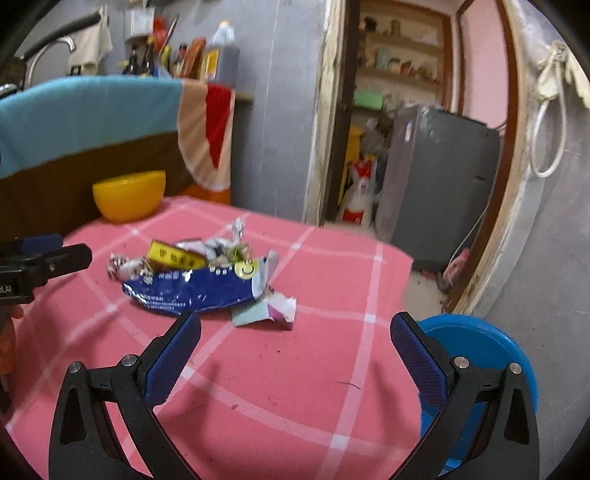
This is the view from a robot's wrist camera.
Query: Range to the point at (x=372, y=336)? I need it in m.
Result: 0.156 m
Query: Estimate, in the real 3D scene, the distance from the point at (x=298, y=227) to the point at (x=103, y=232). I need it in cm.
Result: 30.3 cm
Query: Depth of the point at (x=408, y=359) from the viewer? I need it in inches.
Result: 3.3 in
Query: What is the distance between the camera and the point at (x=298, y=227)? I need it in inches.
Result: 13.5 in
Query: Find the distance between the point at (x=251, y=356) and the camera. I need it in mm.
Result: 145 mm
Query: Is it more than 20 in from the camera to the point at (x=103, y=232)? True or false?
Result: false
